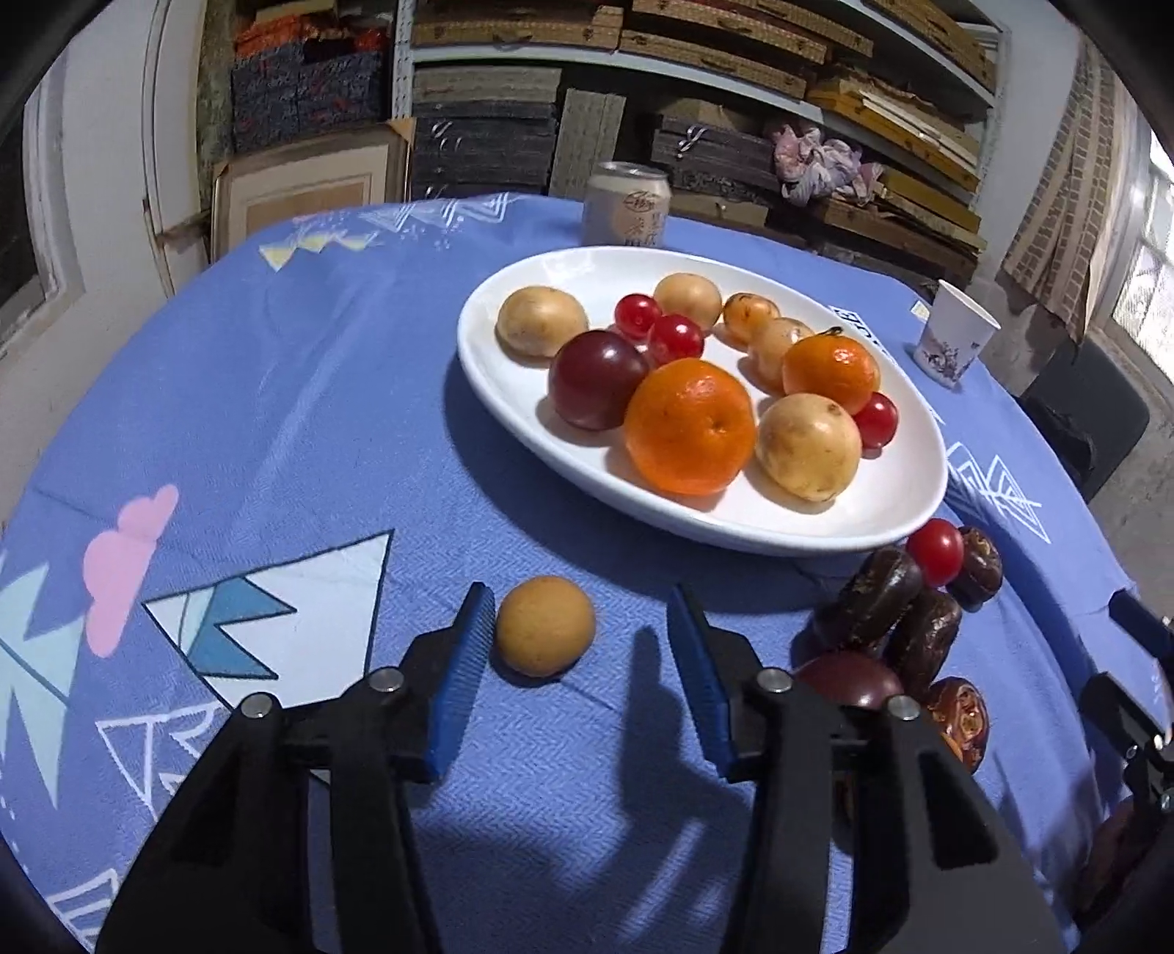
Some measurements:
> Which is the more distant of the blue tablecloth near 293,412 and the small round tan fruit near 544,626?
the blue tablecloth
